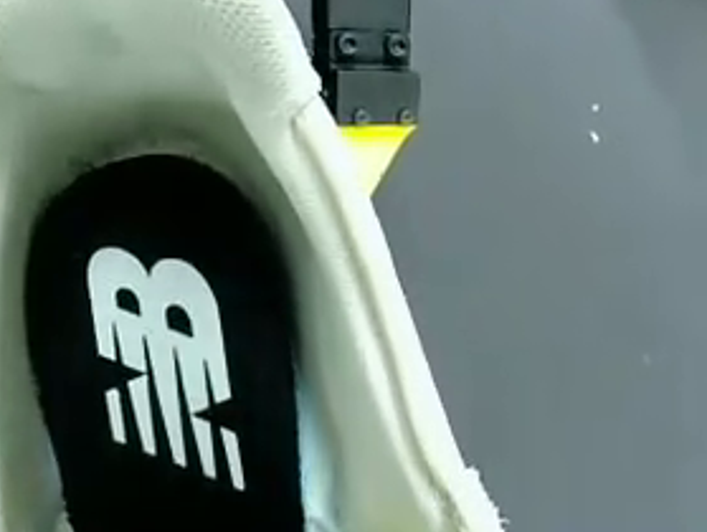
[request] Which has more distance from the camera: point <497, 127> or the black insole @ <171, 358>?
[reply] point <497, 127>
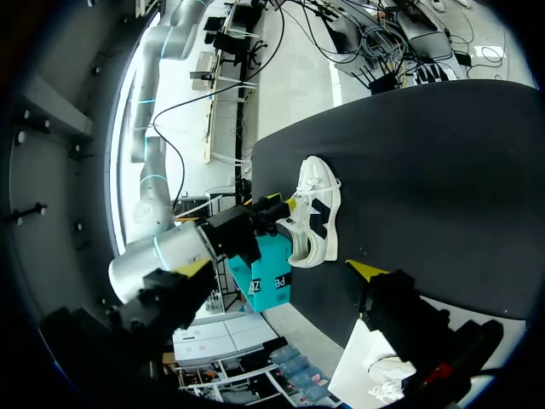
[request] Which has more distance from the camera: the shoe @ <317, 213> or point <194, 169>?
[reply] point <194, 169>
